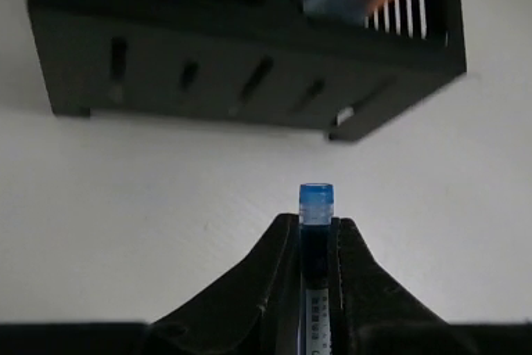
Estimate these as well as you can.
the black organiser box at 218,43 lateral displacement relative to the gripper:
4.3 centimetres to the left.
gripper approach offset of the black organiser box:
9.8 centimetres.
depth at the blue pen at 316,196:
14.6 centimetres.
